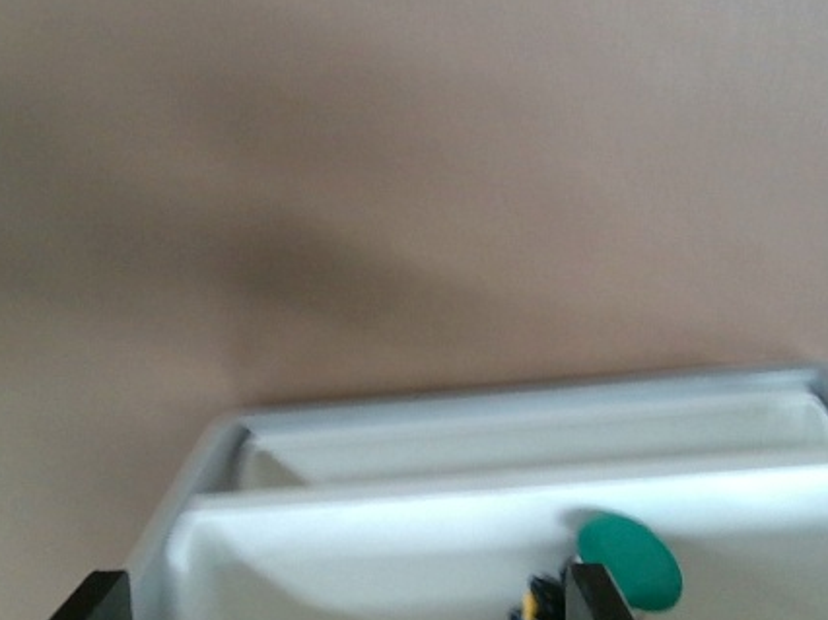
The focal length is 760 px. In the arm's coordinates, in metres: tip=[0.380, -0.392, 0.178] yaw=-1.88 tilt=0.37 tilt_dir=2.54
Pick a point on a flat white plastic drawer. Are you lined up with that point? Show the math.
Flat white plastic drawer: pixel (549, 556)
Going straight down, the gripper lands at: (421, 262)
Gap right in the image ≈ 0.052 m
Gap up in the image ≈ -0.076 m
Image right, in the arm's axes = (cos(yaw), sin(yaw)) = (cos(-1.88), sin(-1.88)) = (-0.304, -0.953)
Image up, in the arm's axes = (-sin(yaw), cos(yaw)) = (0.953, -0.304)
Move = gap right × image right + gap up × image up = 0.052 × (-0.304, -0.953) + (-0.076) × (0.953, -0.304) = (-0.088, -0.026) m
Goal = tip + move = (0.380, -0.392) + (-0.088, -0.026) = (0.292, -0.418) m
Length of the move = √((-0.088)² + (-0.026)²) = 0.092 m
Lined up (within 0.02 m)? 0.092 ≥ 0.02, so no
